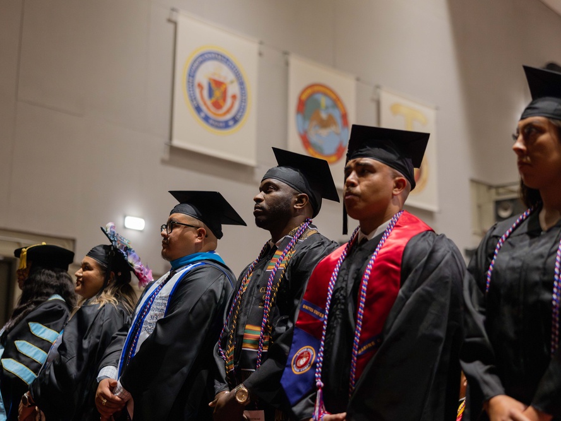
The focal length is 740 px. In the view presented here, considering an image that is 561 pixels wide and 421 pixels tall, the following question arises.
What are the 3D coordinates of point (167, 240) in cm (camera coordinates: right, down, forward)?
(-67, 18, 440)

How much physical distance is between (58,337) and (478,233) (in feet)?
28.2

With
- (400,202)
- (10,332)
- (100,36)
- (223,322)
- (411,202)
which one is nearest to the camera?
(400,202)

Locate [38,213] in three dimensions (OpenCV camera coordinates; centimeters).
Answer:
(-245, 3, 747)

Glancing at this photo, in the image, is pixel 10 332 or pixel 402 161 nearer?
pixel 402 161

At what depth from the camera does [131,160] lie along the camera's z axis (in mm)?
8266

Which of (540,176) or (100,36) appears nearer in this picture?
(540,176)

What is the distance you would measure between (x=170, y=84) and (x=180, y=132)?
612 mm

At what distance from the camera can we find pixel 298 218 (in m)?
3.82

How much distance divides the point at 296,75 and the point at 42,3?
139 inches

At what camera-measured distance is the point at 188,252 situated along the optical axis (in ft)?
14.4

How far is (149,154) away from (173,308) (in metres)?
4.67

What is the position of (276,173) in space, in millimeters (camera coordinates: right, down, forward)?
(-23, -193, 3895)

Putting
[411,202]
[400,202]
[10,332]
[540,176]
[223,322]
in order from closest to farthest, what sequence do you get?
[540,176], [400,202], [223,322], [10,332], [411,202]

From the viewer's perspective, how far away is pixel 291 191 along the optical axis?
12.6 ft

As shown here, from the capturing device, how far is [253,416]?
10.6 feet

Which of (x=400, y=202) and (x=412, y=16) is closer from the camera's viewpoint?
(x=400, y=202)

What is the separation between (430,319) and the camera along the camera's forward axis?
2508 mm

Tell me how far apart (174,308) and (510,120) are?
10421 millimetres

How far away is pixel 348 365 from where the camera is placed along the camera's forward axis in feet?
8.64

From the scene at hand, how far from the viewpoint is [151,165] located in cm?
841

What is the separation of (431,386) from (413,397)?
0.36 feet

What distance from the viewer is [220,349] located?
12.2 ft
